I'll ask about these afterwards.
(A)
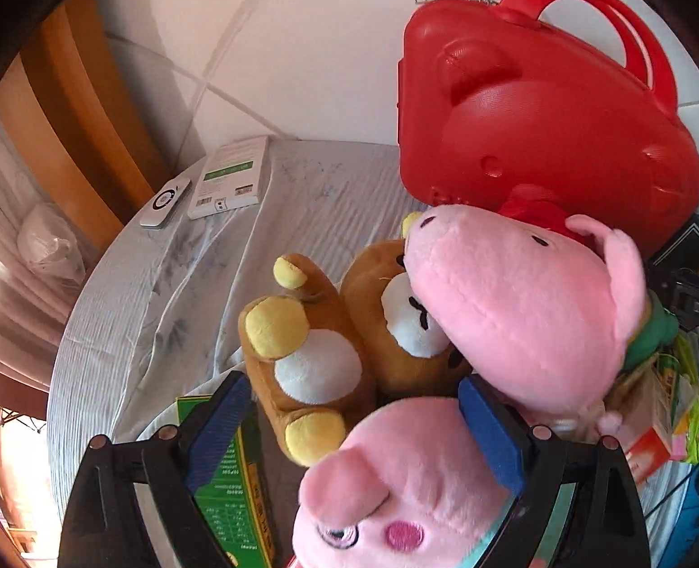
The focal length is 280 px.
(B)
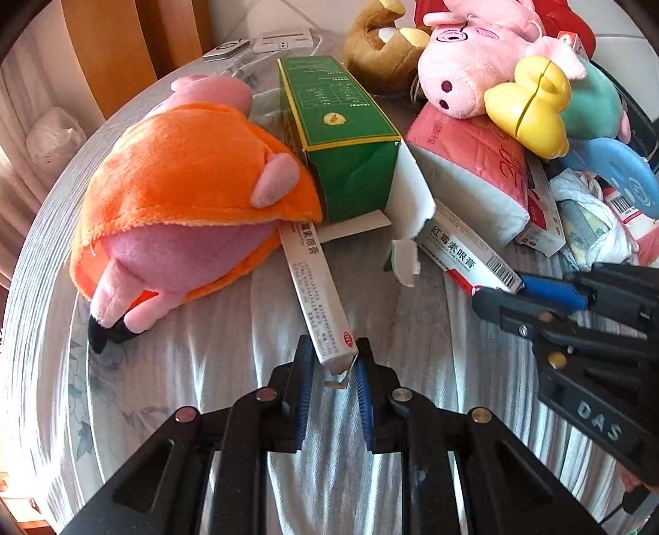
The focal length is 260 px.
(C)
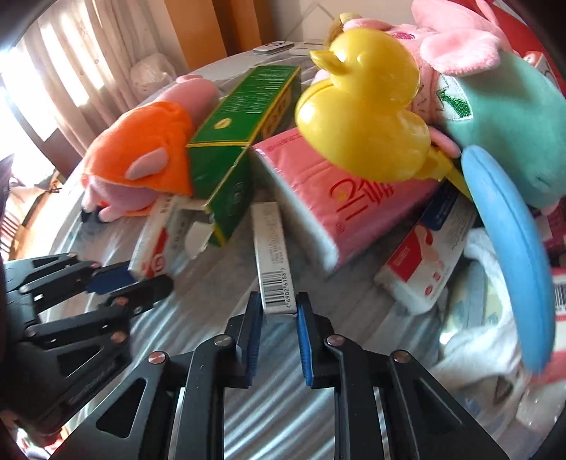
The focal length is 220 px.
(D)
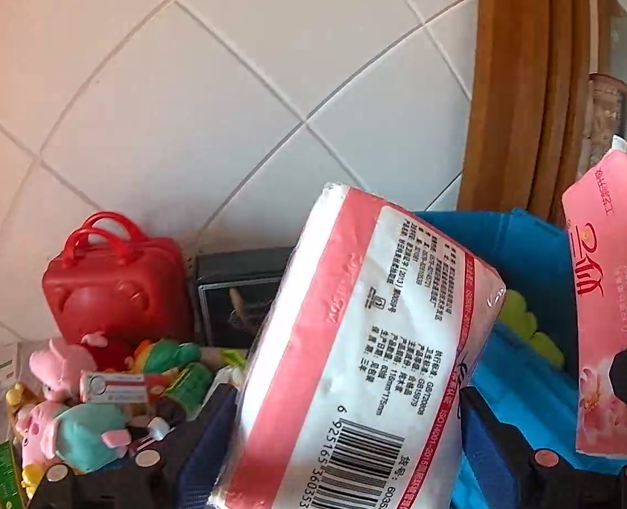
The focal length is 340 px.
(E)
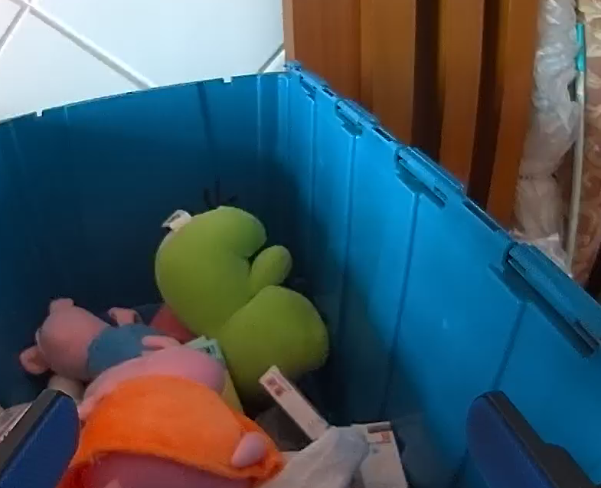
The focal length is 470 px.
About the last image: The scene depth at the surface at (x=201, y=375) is 33 cm.
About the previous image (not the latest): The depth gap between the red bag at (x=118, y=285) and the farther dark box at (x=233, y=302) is 9 cm.
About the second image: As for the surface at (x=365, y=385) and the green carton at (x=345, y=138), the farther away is the green carton at (x=345, y=138).
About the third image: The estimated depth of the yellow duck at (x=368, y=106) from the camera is 6 cm.
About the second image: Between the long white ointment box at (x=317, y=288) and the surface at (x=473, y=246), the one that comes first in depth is the long white ointment box at (x=317, y=288).
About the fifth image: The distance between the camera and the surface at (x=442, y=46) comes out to 76 cm.
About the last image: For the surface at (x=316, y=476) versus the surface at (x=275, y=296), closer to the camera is the surface at (x=316, y=476).
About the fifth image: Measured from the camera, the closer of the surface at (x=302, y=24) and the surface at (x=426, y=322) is the surface at (x=426, y=322).
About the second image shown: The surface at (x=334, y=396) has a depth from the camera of 11 cm.
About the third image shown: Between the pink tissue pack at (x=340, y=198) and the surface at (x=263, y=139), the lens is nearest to the pink tissue pack at (x=340, y=198).
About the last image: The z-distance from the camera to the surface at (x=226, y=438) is 24 cm.
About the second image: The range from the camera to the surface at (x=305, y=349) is 10 cm.
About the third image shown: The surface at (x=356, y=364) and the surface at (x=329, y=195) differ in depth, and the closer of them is the surface at (x=356, y=364).
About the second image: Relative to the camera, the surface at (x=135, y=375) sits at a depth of 11 cm.
